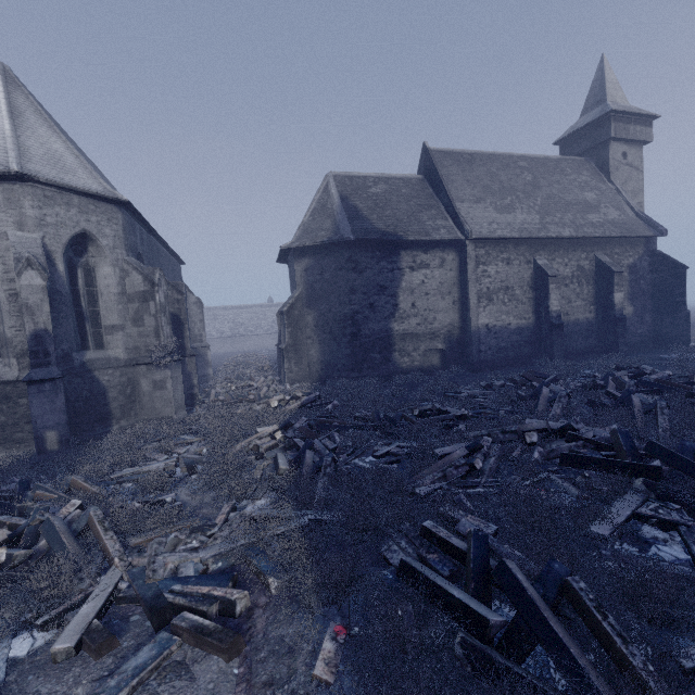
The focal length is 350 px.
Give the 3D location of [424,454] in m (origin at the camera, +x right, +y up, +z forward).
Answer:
(1.58, -2.20, 7.16)

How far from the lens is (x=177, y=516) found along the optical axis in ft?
17.8

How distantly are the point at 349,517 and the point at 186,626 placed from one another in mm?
2451

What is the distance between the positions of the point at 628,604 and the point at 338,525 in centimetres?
300

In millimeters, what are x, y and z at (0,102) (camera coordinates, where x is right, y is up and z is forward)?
(-10250, 7234, 10266)

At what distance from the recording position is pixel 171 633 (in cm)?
350

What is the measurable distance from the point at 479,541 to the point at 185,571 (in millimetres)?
3505

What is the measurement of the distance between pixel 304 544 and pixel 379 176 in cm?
2048

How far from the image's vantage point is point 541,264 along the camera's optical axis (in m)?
18.5

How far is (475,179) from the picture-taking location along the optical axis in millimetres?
20391

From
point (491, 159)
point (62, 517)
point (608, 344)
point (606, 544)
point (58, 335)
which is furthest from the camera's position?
point (491, 159)

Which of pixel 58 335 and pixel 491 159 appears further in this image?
pixel 491 159

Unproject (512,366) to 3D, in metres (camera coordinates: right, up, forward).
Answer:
(8.91, -1.03, 18.81)

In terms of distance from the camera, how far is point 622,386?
1047 cm

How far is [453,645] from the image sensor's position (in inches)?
118

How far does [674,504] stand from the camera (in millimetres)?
4844

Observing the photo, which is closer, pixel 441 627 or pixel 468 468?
pixel 441 627

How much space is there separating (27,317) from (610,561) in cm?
1200

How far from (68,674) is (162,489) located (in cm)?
384

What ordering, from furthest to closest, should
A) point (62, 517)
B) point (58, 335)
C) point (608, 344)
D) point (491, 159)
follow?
point (491, 159) → point (608, 344) → point (58, 335) → point (62, 517)

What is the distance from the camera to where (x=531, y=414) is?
31.7ft

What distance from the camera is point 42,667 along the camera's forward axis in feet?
10.8
